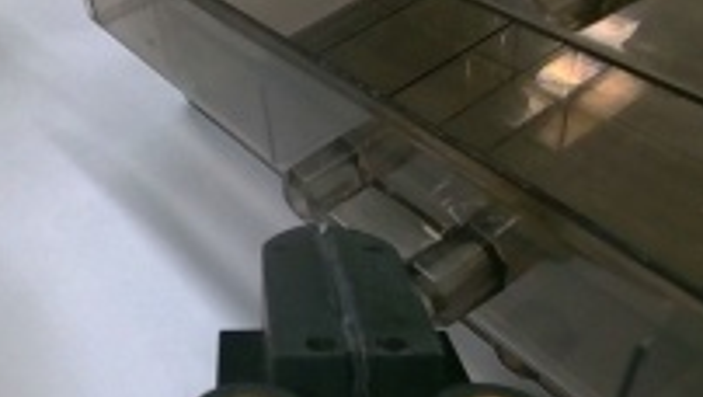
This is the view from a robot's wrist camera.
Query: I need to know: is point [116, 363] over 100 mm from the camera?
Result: yes
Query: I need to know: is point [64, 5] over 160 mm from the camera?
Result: yes
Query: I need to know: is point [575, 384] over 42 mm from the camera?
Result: yes
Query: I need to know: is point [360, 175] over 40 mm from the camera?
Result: yes
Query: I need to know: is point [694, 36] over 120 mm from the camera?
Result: no
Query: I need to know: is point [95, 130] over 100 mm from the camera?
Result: yes
